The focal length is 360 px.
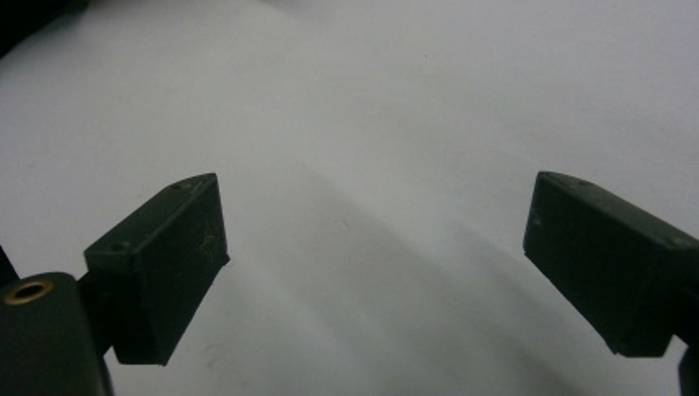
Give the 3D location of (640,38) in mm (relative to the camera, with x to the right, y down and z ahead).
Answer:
(117, -64, 143)

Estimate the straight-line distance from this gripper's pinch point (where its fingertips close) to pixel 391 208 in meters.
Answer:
0.022

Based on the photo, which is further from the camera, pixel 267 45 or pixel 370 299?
pixel 267 45

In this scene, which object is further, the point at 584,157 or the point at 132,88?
the point at 132,88

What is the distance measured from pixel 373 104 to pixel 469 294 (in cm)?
8.7

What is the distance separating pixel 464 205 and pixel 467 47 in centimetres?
7.8

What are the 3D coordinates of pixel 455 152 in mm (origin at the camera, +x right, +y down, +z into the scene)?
(41, -17, 138)

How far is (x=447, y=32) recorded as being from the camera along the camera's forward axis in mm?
166

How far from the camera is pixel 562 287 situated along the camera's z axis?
84 millimetres

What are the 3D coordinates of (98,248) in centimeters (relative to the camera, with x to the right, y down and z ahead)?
(-4.4, 0.9, 6.3)

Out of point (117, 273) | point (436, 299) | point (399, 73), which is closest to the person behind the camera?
point (117, 273)

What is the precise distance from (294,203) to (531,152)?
9.1cm

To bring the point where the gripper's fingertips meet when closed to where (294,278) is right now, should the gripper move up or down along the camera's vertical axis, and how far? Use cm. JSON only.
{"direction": "down", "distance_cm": 2.2}

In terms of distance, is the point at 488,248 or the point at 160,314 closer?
the point at 160,314

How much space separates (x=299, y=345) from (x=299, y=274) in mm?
24

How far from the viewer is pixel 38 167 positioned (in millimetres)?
179

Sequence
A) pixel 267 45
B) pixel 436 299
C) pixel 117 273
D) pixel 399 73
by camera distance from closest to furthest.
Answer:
pixel 117 273, pixel 436 299, pixel 399 73, pixel 267 45

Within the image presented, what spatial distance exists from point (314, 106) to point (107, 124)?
0.110 metres

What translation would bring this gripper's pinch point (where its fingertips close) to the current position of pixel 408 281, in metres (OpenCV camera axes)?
(0.011, 0.021, 0.007)

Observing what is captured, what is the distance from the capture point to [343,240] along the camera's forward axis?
0.131 meters

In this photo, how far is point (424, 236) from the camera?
0.411 feet

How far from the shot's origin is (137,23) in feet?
0.716

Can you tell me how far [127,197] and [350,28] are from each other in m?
0.132

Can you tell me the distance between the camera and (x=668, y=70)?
0.135 metres

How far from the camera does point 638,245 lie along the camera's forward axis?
6.4 cm

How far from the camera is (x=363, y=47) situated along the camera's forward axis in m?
0.173

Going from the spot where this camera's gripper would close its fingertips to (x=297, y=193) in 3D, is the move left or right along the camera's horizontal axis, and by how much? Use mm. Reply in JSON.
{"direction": "left", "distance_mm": 29}
